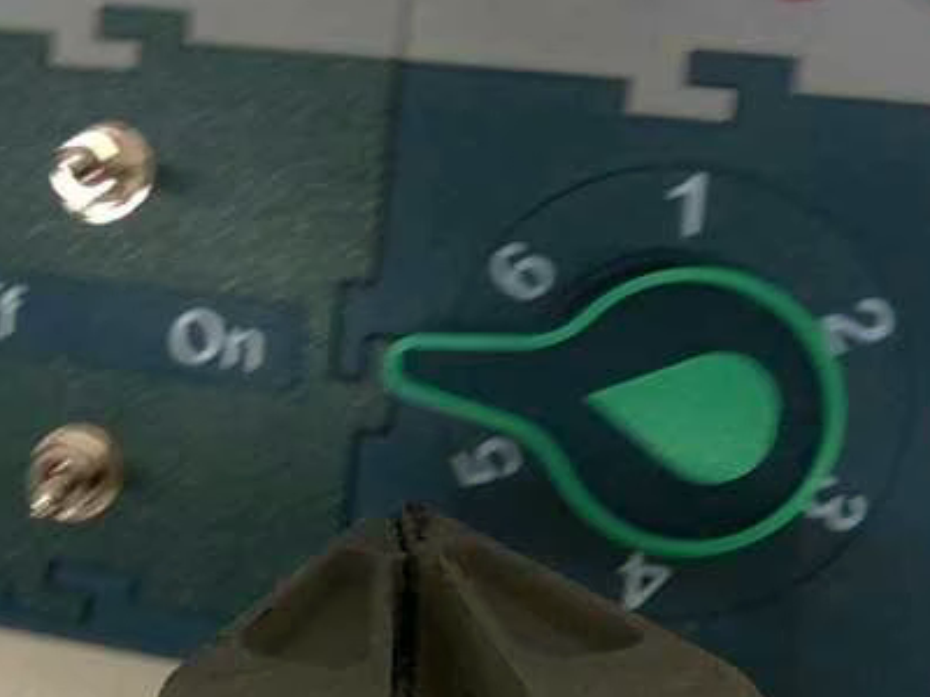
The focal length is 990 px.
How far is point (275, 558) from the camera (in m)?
0.17
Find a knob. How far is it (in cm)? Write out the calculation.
Pixel: (689, 412)
Opposite edges: (594, 301), (660, 555)
Apparent size = √((660 - 594)² + (555 - 301)²) = 262 px
True size ≈ 3.8 cm
Distance from the camera = focal length × true size / apparent size = 990 × 3.8 / 262 = 14.4 cm
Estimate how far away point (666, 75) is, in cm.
15.6
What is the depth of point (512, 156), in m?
0.16
